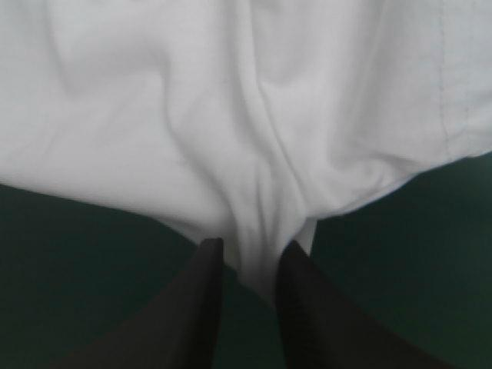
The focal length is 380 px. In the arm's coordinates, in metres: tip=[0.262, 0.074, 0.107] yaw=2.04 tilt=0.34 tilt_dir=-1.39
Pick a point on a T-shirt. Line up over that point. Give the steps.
T-shirt: pixel (253, 192)
Where the gripper would land: (250, 265)
Gap right in the image ≈ -0.002 m
Gap up in the image ≈ 0.022 m
Image right, in the arm's axes = (cos(yaw), sin(yaw)) = (cos(2.04), sin(2.04)) = (-0.452, 0.892)
Image up, in the arm's axes = (-sin(yaw), cos(yaw)) = (-0.892, -0.452)
Move = gap right × image right + gap up × image up = -0.002 × (-0.452, 0.892) + 0.022 × (-0.892, -0.452) = (-0.019, -0.012) m
New position = tip + move = (0.262, 0.074) + (-0.019, -0.012) = (0.243, 0.062) m
Length of the move = √((-0.019)² + (-0.012)²) = 0.022 m
Lined up before the move (within 0.02 m)? 0.022 ≥ 0.02, so no
